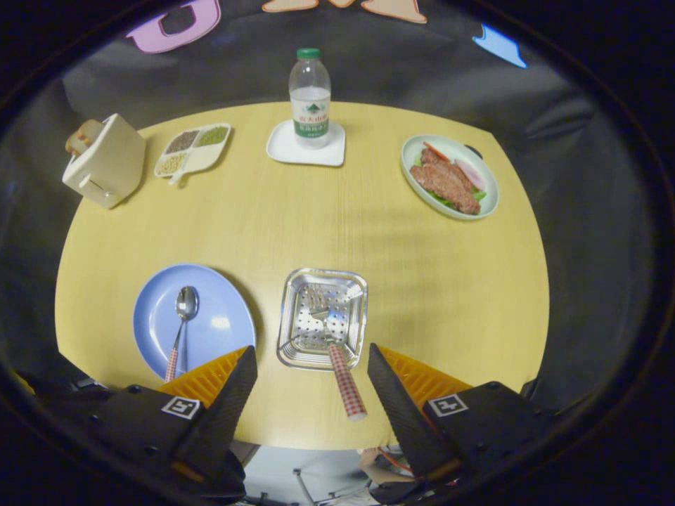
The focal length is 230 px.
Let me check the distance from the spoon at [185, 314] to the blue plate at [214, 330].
2.0 inches
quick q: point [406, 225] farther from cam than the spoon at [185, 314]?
yes
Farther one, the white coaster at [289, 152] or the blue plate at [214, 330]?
the white coaster
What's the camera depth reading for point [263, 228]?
12.8 inches
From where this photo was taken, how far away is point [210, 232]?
12.6 inches
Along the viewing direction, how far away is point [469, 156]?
14.4 inches
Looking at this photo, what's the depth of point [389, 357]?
4.9 inches
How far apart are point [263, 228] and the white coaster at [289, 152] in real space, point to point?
6.7 inches
